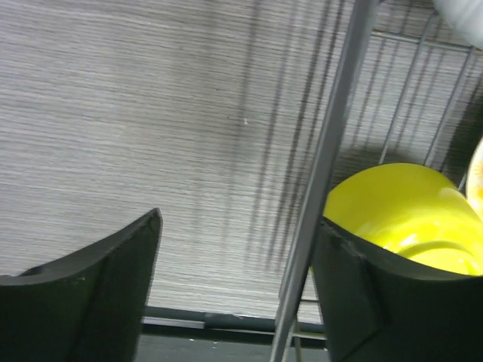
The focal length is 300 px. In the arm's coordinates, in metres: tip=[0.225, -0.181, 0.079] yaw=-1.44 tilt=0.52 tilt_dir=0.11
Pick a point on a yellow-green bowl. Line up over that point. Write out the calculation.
Yellow-green bowl: pixel (404, 207)
Spot straight below the gripper: (234, 174)
Gap right in the picture ≈ 0.090 m
Gap up in the picture ≈ 0.003 m
Picture right, in the arm's axes = (cos(yaw), sin(yaw)) = (cos(-1.44), sin(-1.44)) = (0.130, -0.991)
Picture up, in the arm's axes = (-sin(yaw), cos(yaw)) = (0.991, 0.130)
Move = gap right × picture right + gap up × picture up = 0.090 × (0.130, -0.991) + 0.003 × (0.991, 0.130) = (0.015, -0.089) m
Goal = tip + move = (0.225, -0.181) + (0.015, -0.089) = (0.240, -0.270) m
Length of the move = √(0.015² + (-0.089)²) = 0.090 m
Lined up to begin with (within 0.02 m)? 0.090 ≥ 0.02, so no
